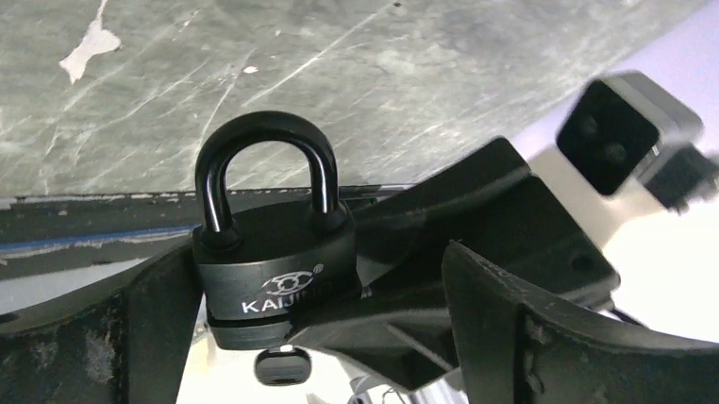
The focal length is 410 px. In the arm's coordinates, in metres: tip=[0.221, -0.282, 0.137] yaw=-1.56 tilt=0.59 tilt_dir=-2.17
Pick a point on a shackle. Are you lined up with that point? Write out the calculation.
Shackle: at (256, 127)
Going straight down, the gripper lands at: (325, 246)
Gap right in the image: about -0.006 m
Gap up in the image: about 0.053 m
Image right, in the arm's axes = (cos(yaw), sin(yaw)) = (cos(-1.56), sin(-1.56)) = (0.011, -1.000)
Image up, in the arm's axes = (-sin(yaw), cos(yaw)) = (1.000, 0.011)
Move = gap right * image right + gap up * image up = -0.006 * (0.011, -1.000) + 0.053 * (1.000, 0.011) = (0.053, 0.007) m
New position = tip + move = (0.221, -0.282) + (0.053, 0.007) = (0.274, -0.275) m
Distance to move = sqrt(0.053^2 + 0.007^2) = 0.053 m
Lined up (within 0.02 m)? 0.053 >= 0.02, so no
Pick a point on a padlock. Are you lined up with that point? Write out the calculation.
Padlock: at (275, 255)
Going straight down, the gripper lands at: (325, 246)
Gap right in the image: about -0.017 m
Gap up in the image: about 0.022 m, ignoring height (the point only appears below the landing spot because of the viewpoint)
Image right, in the arm's axes = (cos(yaw), sin(yaw)) = (cos(-1.56), sin(-1.56)) = (0.011, -1.000)
Image up, in the arm's axes = (-sin(yaw), cos(yaw)) = (1.000, 0.011)
Move = gap right * image right + gap up * image up = -0.017 * (0.011, -1.000) + 0.022 * (1.000, 0.011) = (0.022, 0.017) m
New position = tip + move = (0.221, -0.282) + (0.022, 0.017) = (0.243, -0.265) m
Distance to move = sqrt(0.022^2 + 0.017^2) = 0.028 m
Lined up (within 0.02 m)? 0.028 >= 0.02, so no
